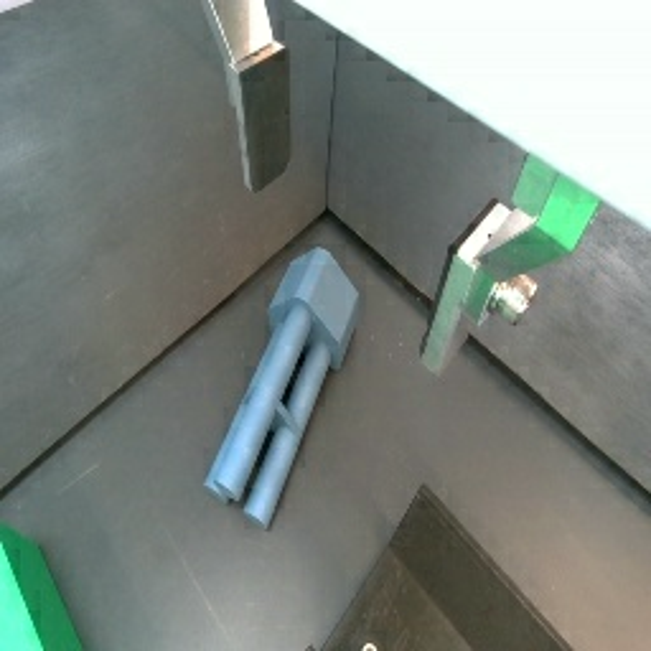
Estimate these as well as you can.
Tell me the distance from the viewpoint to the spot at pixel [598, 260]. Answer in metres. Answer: 0.29m
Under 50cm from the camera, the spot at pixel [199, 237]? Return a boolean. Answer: true
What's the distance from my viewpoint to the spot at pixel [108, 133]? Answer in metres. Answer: 0.30m
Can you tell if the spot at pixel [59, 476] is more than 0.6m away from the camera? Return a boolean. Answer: false
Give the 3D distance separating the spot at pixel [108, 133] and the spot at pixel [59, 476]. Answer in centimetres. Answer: 20cm
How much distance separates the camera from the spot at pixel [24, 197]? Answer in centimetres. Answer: 28cm
